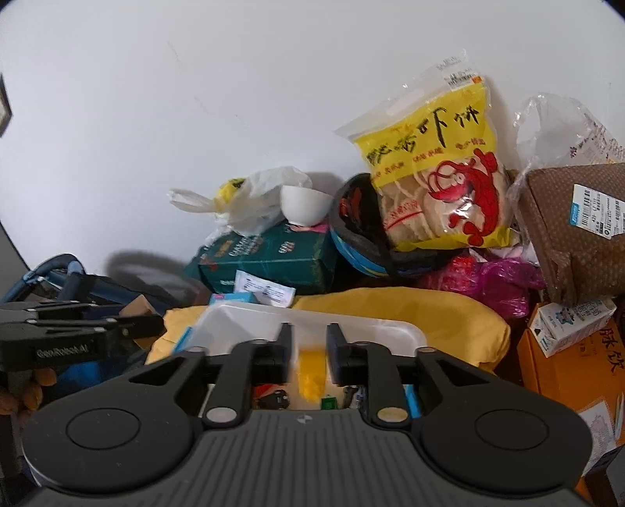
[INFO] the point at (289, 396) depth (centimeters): 38.3
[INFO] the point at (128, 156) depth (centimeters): 65.7
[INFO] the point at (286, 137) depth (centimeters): 54.9
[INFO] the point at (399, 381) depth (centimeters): 7.1
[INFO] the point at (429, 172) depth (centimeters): 38.5
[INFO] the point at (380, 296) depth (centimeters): 41.8
